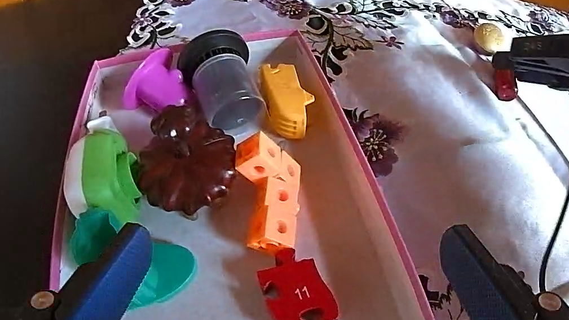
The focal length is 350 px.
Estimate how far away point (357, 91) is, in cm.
30.2
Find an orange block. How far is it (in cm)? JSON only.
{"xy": [258, 156], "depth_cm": 19.2}
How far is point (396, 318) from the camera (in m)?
0.166
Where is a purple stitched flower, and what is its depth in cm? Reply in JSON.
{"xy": [283, 3], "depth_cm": 39.6}
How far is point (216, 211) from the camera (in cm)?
20.9
